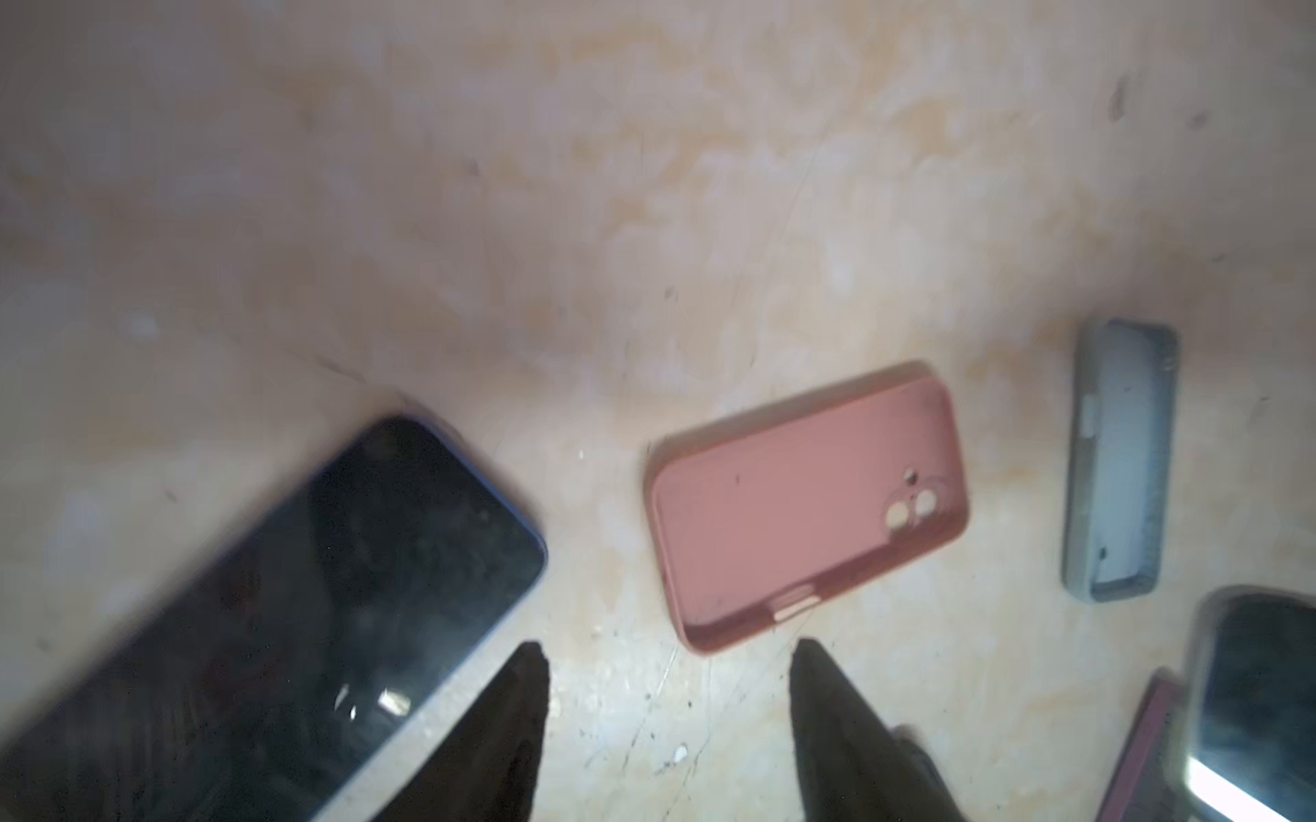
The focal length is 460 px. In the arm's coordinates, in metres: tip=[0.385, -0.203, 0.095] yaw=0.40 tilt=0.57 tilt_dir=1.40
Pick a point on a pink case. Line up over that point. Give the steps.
Pink case: at (812, 505)
Where the gripper would land: (589, 555)
Gap right in the picture: about 0.097 m
Gap up in the picture: about 0.012 m
Picture right, in the arm's axes = (cos(yaw), sin(yaw)) = (cos(0.40), sin(0.40)) = (0.921, 0.389)
Picture up, in the arm's axes = (-sin(yaw), cos(yaw)) = (-0.389, 0.921)
Move = gap right * picture right + gap up * picture up = 0.097 * (0.921, 0.389) + 0.012 * (-0.389, 0.921) = (0.085, 0.049) m
New position = tip + move = (0.385, -0.203) + (0.085, 0.049) = (0.470, -0.154) m
Length of the move = sqrt(0.085^2 + 0.049^2) = 0.098 m
Lined up already (within 0.02 m)? 0.098 >= 0.02, so no
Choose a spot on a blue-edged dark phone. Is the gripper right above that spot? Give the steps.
Blue-edged dark phone: at (284, 604)
Where the gripper would land: (589, 555)
Gap right in the picture: about -0.091 m
Gap up in the picture: about -0.003 m
Picture right, in the arm's axes = (cos(yaw), sin(yaw)) = (cos(0.40), sin(0.40)) = (0.921, 0.389)
Picture up, in the arm's axes = (-sin(yaw), cos(yaw)) = (-0.389, 0.921)
Move = gap right * picture right + gap up * picture up = -0.091 * (0.921, 0.389) + (-0.003) * (-0.389, 0.921) = (-0.083, -0.038) m
New position = tip + move = (0.385, -0.203) + (-0.083, -0.038) = (0.302, -0.241) m
Length of the move = sqrt((-0.083)^2 + (-0.038)^2) = 0.091 m
Lined up (within 0.02 m)? 0.091 >= 0.02, so no
